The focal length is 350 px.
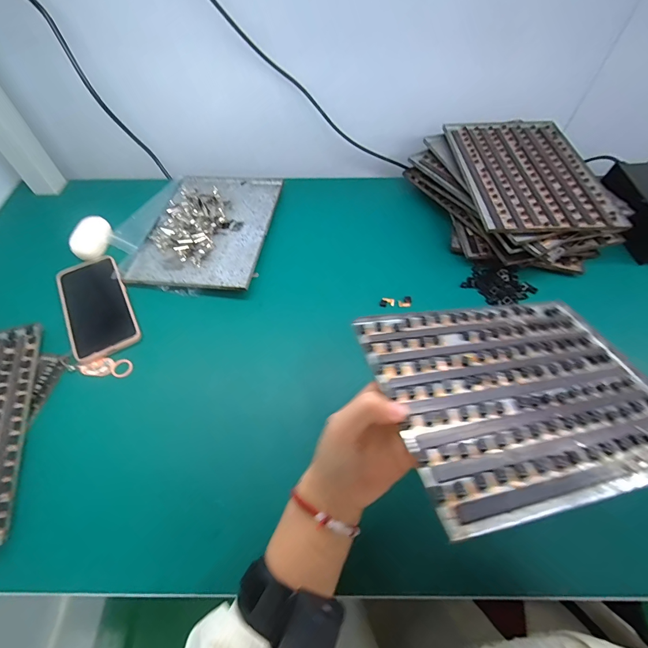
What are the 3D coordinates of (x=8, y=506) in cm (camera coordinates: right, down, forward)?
(-30.2, 17.4, 32.1)

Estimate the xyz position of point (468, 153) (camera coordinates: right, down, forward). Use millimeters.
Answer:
(219, -260, 541)

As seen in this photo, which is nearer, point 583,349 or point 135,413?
point 583,349

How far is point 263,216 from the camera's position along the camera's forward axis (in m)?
0.55

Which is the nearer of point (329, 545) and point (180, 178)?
point (329, 545)

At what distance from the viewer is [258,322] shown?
1.494 ft

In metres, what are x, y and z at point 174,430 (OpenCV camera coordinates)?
(-0.173, 0.123, 0.395)

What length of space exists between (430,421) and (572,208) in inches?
15.79

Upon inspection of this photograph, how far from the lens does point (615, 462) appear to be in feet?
0.83

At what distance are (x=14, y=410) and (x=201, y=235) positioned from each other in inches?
12.15

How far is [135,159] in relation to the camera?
0.72 metres

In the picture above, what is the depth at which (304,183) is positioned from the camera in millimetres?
597

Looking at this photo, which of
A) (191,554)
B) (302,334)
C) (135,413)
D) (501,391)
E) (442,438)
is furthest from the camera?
(302,334)

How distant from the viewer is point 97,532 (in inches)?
12.86

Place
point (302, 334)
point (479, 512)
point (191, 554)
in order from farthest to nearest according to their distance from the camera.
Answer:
point (302, 334)
point (191, 554)
point (479, 512)

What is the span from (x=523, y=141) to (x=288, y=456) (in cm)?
58.9

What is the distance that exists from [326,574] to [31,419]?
350 mm

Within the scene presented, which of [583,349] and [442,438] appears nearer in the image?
[442,438]

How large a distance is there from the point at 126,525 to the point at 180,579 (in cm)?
7.6

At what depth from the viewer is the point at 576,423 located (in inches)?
10.74

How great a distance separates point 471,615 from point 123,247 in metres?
0.62

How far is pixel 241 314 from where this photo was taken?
458 millimetres

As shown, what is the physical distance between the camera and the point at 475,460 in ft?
0.77
